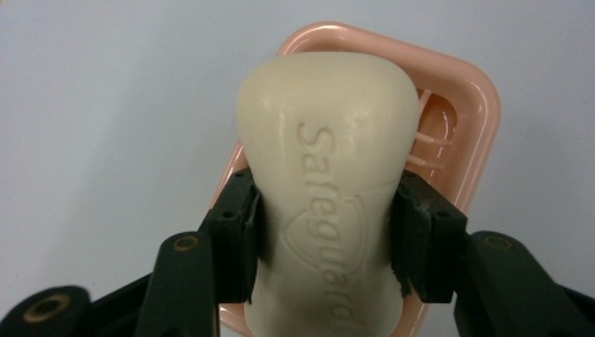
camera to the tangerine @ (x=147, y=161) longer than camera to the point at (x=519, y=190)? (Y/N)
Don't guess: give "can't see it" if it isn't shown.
can't see it
What's the z-distance of the point at (x=355, y=198) from the camera? Reply in plain English.
The estimated depth of the point at (x=355, y=198) from the camera is 7.6 cm.
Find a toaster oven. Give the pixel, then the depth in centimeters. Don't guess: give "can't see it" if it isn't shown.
can't see it
What's the depth of the point at (x=390, y=292) in this frame? Reply in plain English.
Along the camera's viewing axis, the point at (x=390, y=292) is 8.9 cm out.
Please report the distance between the lens and the pink soap dish @ (x=477, y=120). Reply in plain English. Don't guess: give "can't see it" if it isn't shown.
The distance from the camera to the pink soap dish @ (x=477, y=120) is 10.5 cm.
